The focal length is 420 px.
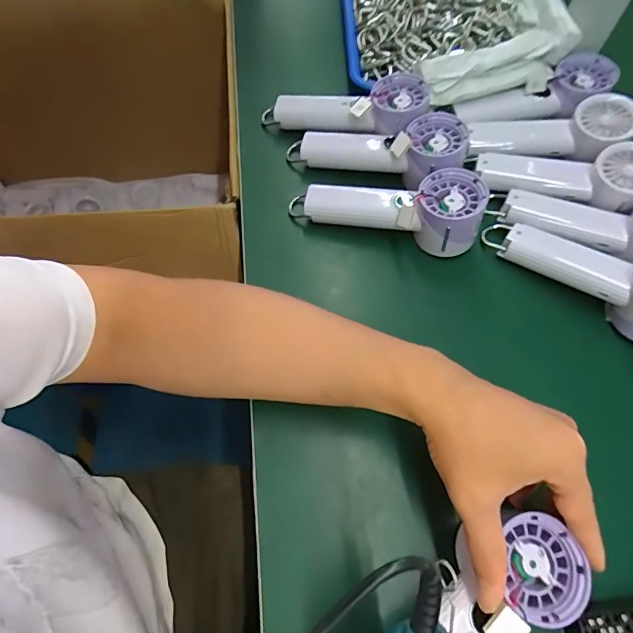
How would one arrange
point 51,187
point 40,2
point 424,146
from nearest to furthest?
point 424,146, point 40,2, point 51,187

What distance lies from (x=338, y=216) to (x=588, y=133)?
0.919ft

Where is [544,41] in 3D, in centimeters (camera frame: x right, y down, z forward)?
(25.7, -31.1, 47.4)

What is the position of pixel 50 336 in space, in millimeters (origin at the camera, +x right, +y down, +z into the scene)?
(-160, 12, 251)

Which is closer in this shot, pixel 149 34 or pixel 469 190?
pixel 469 190

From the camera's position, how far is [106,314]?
29.7 cm

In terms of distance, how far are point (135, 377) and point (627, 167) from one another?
49.3cm

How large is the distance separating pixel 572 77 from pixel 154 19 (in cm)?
63.5

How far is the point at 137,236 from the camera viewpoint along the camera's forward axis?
49.4cm

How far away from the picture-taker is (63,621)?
0.917 ft

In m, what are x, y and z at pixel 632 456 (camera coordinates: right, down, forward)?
(0.294, 0.130, 0.391)

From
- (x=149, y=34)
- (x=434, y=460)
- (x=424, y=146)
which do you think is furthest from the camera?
(x=149, y=34)

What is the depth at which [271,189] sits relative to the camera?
1.656 ft

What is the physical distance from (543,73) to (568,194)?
157mm

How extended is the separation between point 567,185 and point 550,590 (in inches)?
14.65

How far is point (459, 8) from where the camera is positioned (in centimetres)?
55.5

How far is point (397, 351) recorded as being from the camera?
29.3cm

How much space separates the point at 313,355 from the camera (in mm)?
290

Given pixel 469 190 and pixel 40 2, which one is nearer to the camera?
pixel 469 190

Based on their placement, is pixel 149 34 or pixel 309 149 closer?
pixel 309 149

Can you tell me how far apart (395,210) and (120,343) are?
27.8 cm

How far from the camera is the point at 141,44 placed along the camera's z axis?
746 mm

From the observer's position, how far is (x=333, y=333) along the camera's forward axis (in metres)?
0.294
